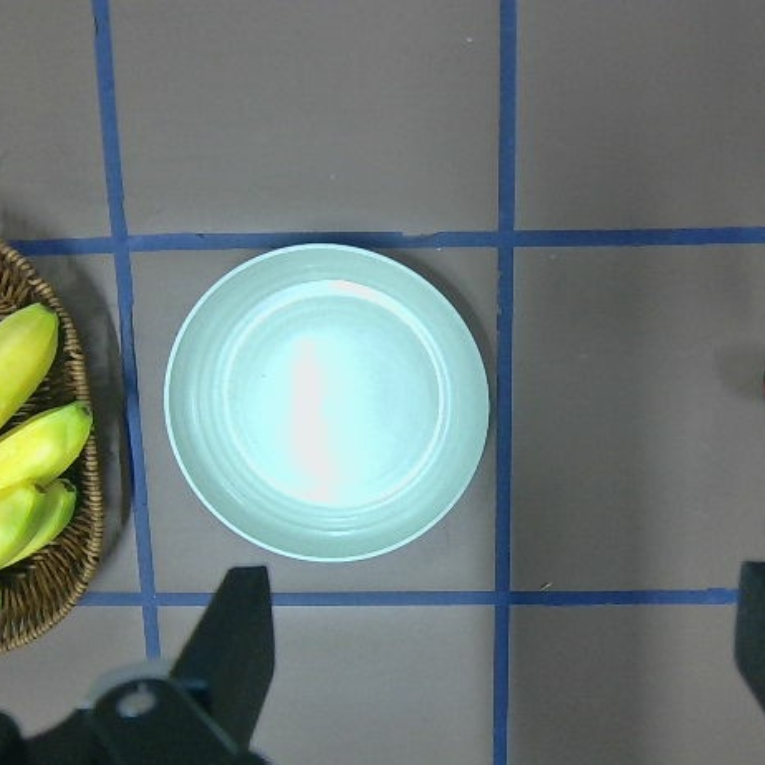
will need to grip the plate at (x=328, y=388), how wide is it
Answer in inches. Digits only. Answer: 7.8
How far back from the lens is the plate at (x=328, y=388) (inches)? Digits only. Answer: 19.3
